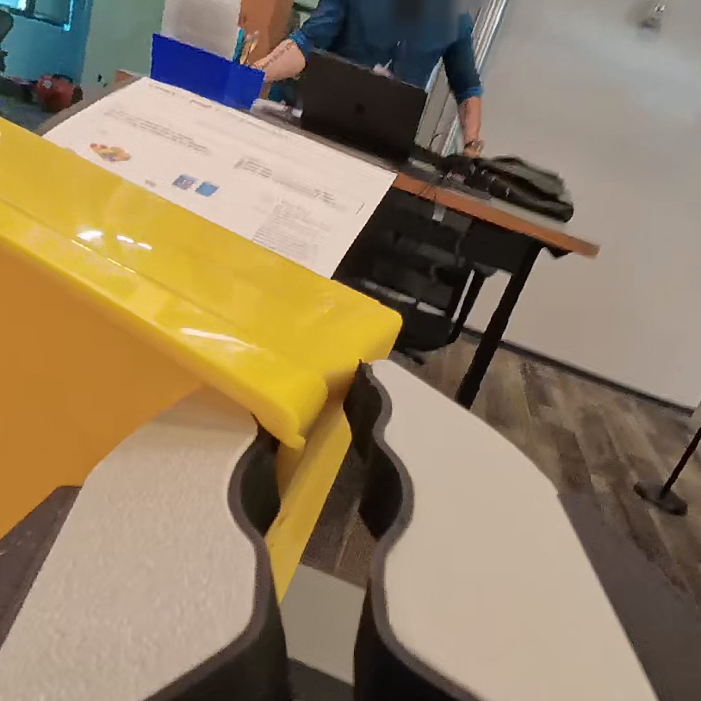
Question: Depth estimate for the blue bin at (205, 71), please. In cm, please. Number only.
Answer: 169.3

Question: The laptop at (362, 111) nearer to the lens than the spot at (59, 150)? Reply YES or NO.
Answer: NO.

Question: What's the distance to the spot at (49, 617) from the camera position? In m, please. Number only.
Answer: 0.070

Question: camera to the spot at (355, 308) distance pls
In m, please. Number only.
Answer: 0.146

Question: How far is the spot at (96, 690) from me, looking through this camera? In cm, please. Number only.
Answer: 6.3

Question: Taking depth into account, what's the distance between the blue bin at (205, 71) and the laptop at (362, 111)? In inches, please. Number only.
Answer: 15.9

